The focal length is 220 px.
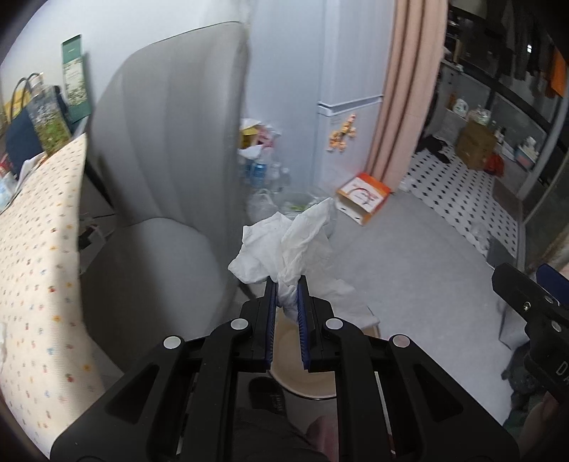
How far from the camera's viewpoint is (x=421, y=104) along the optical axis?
740mm

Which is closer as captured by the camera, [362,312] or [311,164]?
[362,312]

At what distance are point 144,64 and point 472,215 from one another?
1929mm

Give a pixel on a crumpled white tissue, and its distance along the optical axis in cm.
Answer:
[284, 241], 12.7 cm

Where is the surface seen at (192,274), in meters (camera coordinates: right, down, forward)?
(-0.200, 0.103, 0.444)

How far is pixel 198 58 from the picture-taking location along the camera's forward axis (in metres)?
0.260

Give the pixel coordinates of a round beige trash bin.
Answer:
(303, 374)

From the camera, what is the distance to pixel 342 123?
2.566 ft

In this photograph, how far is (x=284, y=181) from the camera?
104.2 centimetres

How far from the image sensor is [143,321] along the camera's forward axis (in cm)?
36.7

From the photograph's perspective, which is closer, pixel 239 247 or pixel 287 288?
pixel 287 288

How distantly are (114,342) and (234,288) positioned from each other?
0.320m

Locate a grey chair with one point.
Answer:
[159, 160]

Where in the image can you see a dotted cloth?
(38, 266)

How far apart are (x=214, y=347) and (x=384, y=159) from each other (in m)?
1.244

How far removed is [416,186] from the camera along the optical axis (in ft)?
4.339

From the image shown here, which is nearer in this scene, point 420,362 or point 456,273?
point 420,362

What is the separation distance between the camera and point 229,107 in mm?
237

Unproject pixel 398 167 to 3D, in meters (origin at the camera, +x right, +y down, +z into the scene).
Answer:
(0.622, -0.328, 1.048)

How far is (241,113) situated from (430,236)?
120.9 cm

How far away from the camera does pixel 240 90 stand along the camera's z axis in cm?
24.2
